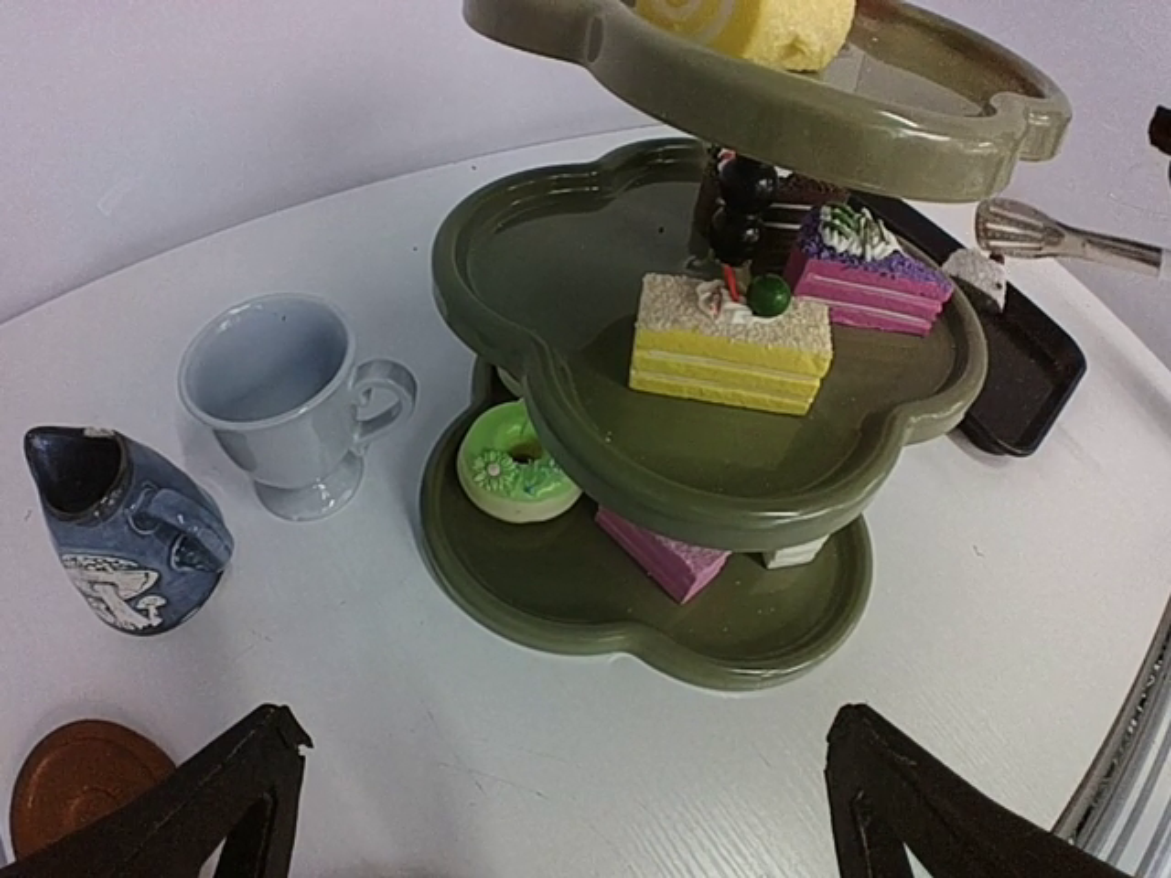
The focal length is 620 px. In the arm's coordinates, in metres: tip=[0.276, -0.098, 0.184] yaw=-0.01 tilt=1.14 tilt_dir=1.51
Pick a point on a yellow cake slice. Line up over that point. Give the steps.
Yellow cake slice: pixel (730, 342)
Going straight down, the gripper lands at: (527, 819)
Error right in the image ~ 0.054 m
Error up in the image ~ 0.124 m
Image right, in the arm's axes = (cos(yaw), sin(yaw)) = (cos(-0.01), sin(-0.01)) = (1.000, -0.010)
Image up, in the arm's axes = (-sin(yaw), cos(yaw)) = (0.010, 1.000)
Move = error right * image right + error up * image up = 0.054 * (1.000, -0.010) + 0.124 * (0.010, 1.000) = (0.055, 0.123) m
New position = tip + move = (0.276, -0.098) + (0.055, 0.123) = (0.331, 0.025) m
Length of the move = sqrt(0.055**2 + 0.123**2) = 0.135 m
Lined up before moving (within 0.02 m)? 0.135 >= 0.02, so no
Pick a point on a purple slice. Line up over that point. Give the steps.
Purple slice: pixel (864, 275)
Going straight down, the gripper lands at: (527, 819)
Error right in the image ~ 0.123 m
Error up in the image ~ 0.175 m
Image right, in the arm's axes = (cos(yaw), sin(yaw)) = (cos(-0.01), sin(-0.01)) = (1.000, -0.010)
Image up, in the arm's axes = (-sin(yaw), cos(yaw)) = (0.010, 1.000)
Move = error right * image right + error up * image up = 0.123 * (1.000, -0.010) + 0.175 * (0.010, 1.000) = (0.125, 0.174) m
New position = tip + move = (0.276, -0.098) + (0.125, 0.174) = (0.401, 0.076) m
Length of the move = sqrt(0.125**2 + 0.174**2) = 0.214 m
Lined up before moving (within 0.02 m)? 0.214 >= 0.02, so no
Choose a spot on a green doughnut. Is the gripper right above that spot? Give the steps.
Green doughnut: pixel (513, 465)
Going straight down, the gripper lands at: (527, 819)
Error right in the image ~ -0.013 m
Error up in the image ~ 0.165 m
Image right, in the arm's axes = (cos(yaw), sin(yaw)) = (cos(-0.01), sin(-0.01)) = (1.000, -0.010)
Image up, in the arm's axes = (-sin(yaw), cos(yaw)) = (0.010, 1.000)
Move = error right * image right + error up * image up = -0.013 * (1.000, -0.010) + 0.165 * (0.010, 1.000) = (-0.011, 0.165) m
New position = tip + move = (0.276, -0.098) + (-0.011, 0.165) = (0.265, 0.067) m
Length of the move = sqrt((-0.011)**2 + 0.165**2) = 0.165 m
Lined up (within 0.02 m)? 0.165 >= 0.02, so no
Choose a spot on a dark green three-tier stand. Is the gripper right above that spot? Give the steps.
Dark green three-tier stand: pixel (732, 644)
Going straight down, the gripper lands at: (527, 819)
Error right in the image ~ 0.098 m
Error up in the image ~ 0.082 m
Image right, in the arm's axes = (cos(yaw), sin(yaw)) = (cos(-0.01), sin(-0.01)) = (1.000, -0.010)
Image up, in the arm's axes = (-sin(yaw), cos(yaw)) = (0.010, 1.000)
Move = error right * image right + error up * image up = 0.098 * (1.000, -0.010) + 0.082 * (0.010, 1.000) = (0.099, 0.081) m
New position = tip + move = (0.276, -0.098) + (0.099, 0.081) = (0.375, -0.017) m
Length of the move = sqrt(0.099**2 + 0.081**2) = 0.128 m
Lined up (within 0.02 m)? 0.128 >= 0.02, so no
